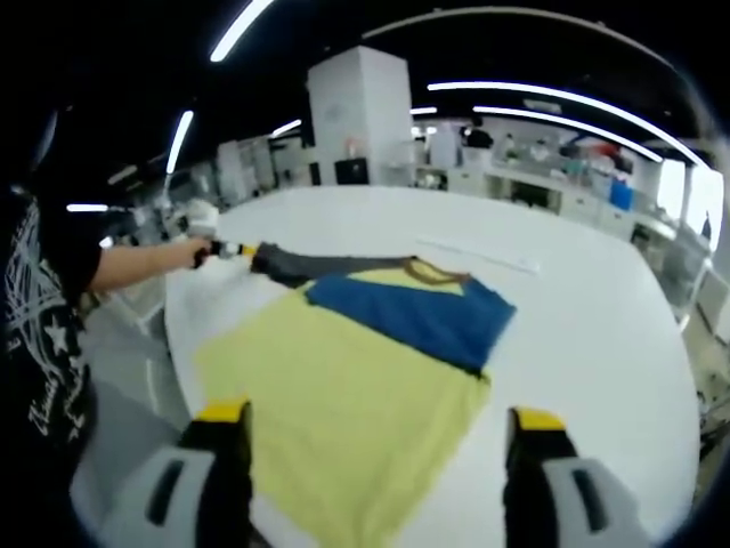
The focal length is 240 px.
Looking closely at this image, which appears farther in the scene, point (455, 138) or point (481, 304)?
point (455, 138)

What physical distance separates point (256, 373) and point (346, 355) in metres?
0.13

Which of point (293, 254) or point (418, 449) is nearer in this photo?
point (418, 449)

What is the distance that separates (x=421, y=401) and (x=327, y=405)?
101mm

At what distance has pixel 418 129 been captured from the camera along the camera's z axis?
14.732ft

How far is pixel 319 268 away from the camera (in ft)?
1.59

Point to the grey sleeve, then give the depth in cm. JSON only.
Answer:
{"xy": [302, 263], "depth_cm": 50.5}

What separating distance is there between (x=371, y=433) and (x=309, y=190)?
1549 millimetres

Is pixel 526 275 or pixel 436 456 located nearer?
pixel 436 456

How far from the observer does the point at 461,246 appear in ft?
1.76

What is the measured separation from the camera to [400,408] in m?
0.23

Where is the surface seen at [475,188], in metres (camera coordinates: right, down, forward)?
(1.006, -1.045, 2.084)

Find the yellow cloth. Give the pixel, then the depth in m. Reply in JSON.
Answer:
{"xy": [342, 422], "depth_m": 0.221}

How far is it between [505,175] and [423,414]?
2.45 m

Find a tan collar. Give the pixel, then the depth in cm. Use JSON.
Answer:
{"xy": [439, 274], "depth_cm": 43.2}

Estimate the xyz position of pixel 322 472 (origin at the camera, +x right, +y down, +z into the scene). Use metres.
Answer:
(-0.050, 0.170, 0.179)

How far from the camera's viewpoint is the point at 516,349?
27.2 cm

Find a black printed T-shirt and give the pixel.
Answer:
[34,331]

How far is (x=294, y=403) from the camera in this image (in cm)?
24.5

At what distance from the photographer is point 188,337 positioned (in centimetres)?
36.1

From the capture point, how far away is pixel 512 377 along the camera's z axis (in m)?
0.24

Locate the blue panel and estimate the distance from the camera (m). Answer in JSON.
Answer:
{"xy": [416, 317], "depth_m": 0.338}
